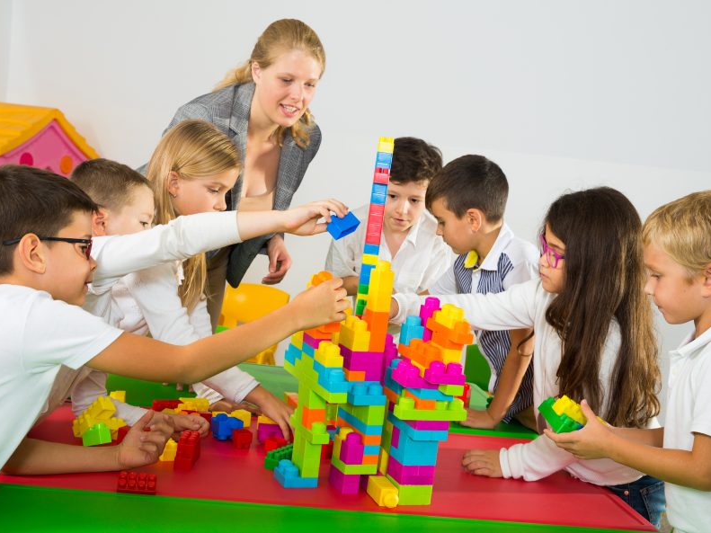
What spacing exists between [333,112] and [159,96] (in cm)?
84

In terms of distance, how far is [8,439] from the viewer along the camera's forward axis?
3.79 feet

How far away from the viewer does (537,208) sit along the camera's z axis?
370 centimetres

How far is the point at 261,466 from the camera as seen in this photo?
1365 millimetres

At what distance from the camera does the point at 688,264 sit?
4.42 feet

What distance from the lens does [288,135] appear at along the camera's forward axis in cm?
249

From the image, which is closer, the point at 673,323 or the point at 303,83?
the point at 673,323

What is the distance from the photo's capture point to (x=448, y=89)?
3.66 m

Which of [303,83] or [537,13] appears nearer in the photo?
[303,83]

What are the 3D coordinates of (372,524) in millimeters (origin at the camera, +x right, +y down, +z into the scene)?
(26, 392, 1177)

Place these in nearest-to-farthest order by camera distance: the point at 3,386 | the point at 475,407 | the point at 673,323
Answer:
the point at 3,386 < the point at 673,323 < the point at 475,407

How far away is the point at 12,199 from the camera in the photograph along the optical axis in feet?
3.96

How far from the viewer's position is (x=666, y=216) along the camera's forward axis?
1.39 metres

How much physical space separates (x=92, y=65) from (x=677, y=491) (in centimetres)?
326

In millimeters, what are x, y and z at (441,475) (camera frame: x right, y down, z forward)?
(159, 386, 1437)

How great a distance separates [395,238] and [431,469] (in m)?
1.28

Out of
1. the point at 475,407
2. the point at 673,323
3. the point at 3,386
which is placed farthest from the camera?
the point at 475,407

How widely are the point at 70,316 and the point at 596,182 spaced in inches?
122

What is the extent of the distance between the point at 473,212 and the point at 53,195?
1229mm

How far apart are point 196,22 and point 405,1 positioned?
3.24 feet

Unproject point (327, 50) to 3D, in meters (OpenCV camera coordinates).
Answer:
(-0.13, -1.01, 3.61)

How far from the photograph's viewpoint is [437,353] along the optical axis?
1204 millimetres
